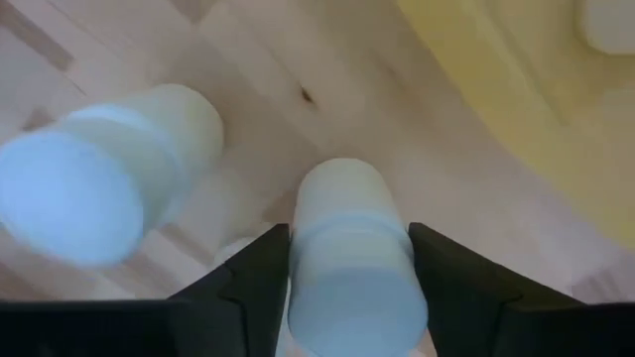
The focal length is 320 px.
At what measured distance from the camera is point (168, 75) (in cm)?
13.1

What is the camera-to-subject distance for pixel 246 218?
0.16m

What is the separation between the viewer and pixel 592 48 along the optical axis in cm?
12.8

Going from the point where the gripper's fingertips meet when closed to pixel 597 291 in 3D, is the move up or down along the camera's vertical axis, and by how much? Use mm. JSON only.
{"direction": "down", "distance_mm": 43}

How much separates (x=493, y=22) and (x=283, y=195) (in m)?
0.11

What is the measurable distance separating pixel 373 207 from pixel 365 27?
0.240 feet

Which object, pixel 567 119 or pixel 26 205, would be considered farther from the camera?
pixel 567 119

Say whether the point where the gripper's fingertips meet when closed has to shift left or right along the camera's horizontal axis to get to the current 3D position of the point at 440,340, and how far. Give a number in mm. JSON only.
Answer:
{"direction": "right", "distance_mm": 21}

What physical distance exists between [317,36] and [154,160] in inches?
3.11

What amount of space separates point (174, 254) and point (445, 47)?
159mm

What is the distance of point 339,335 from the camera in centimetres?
8.1

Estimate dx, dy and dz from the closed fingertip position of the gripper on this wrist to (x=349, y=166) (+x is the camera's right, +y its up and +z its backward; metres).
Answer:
(0.002, 0.025, -0.026)

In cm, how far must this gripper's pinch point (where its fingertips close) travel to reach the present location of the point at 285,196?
5.3

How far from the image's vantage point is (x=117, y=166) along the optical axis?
0.243 ft

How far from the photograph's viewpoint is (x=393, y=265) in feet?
0.26

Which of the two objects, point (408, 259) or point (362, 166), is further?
point (362, 166)

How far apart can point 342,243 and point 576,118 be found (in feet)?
0.42

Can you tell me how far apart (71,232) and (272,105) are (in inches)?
3.30

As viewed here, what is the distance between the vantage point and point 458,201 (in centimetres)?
15.5

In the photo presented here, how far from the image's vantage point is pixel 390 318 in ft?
0.26

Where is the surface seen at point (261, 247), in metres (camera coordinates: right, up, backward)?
(-0.015, -0.017, -0.085)

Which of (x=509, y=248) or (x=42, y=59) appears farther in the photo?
(x=509, y=248)

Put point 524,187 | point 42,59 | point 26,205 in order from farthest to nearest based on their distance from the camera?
point 524,187, point 42,59, point 26,205

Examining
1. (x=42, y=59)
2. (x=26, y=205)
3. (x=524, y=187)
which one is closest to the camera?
(x=26, y=205)

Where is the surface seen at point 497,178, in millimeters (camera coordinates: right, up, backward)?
(84, 1, -151)

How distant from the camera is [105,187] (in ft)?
0.25

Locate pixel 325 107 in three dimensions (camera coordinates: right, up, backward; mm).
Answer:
(3, 31, -137)
